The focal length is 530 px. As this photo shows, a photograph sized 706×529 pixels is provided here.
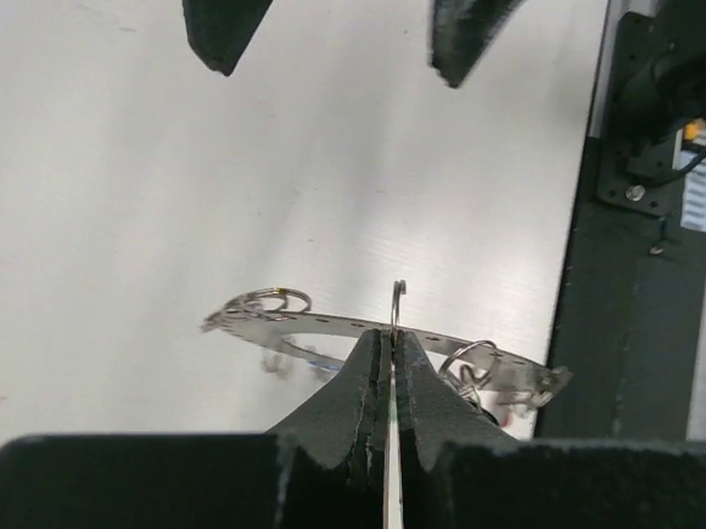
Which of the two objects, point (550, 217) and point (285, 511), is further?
point (550, 217)

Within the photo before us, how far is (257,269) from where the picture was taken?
1.435 feet

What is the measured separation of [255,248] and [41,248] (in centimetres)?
16.4

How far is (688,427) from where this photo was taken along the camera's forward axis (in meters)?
0.422

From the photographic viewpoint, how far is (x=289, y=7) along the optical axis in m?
0.482

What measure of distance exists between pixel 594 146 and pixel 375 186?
0.205 meters

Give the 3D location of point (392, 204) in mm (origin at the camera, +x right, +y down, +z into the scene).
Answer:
(34, -50, 450)

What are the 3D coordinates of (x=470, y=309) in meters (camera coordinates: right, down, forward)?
(0.098, 0.038, 0.435)

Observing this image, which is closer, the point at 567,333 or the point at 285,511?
the point at 285,511

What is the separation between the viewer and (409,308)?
434 millimetres

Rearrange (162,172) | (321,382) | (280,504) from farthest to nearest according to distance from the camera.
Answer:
(162,172) → (321,382) → (280,504)

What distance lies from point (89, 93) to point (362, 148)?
23.1 cm

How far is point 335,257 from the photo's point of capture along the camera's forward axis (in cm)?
44.1

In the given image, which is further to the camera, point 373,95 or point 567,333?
point 373,95

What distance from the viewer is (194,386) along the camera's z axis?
0.419 meters

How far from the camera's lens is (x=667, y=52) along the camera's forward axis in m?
0.368

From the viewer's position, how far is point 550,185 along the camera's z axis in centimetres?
45.8

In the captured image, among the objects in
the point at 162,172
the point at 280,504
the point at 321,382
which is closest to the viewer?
the point at 280,504

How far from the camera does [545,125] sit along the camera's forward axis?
46.8cm

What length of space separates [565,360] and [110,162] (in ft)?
1.346

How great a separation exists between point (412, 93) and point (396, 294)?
0.599ft

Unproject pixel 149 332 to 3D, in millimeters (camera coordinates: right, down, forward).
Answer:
(-158, 53, 426)

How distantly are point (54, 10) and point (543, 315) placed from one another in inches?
19.29
